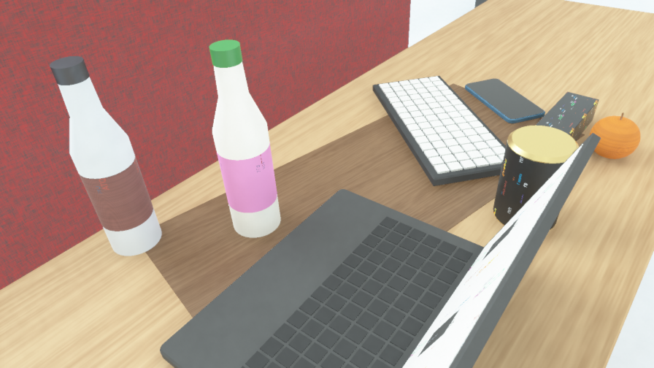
The real-world distance between the phone at (504, 101) and the bottle at (106, 163) is approximately 629 mm.
The real-world distance between the surface at (612, 307) and the surface at (336, 212) is approximately 311 mm.
The real-world distance between the surface at (325, 60) and the laptop at (372, 289) is approximately 940 mm.
The real-world distance between the surface at (333, 345) and the surface at (276, 321) is approximately 63 mm.
